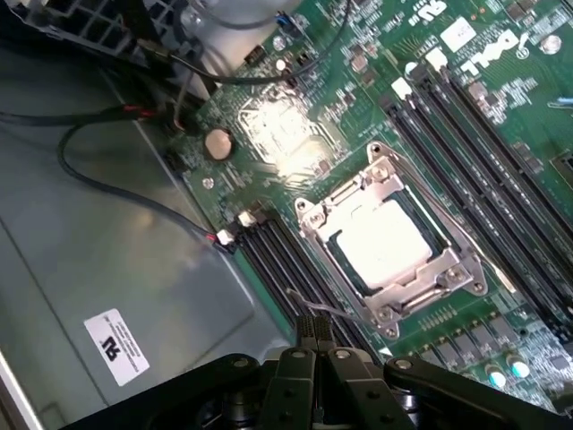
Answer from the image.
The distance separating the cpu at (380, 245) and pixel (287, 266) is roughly 6 cm.
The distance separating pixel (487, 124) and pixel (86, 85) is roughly 24 cm.
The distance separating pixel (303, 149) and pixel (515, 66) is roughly 11 cm.
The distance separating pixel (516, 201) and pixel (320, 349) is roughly 12 cm.
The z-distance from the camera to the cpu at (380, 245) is 20 cm.
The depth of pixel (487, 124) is 17 cm.
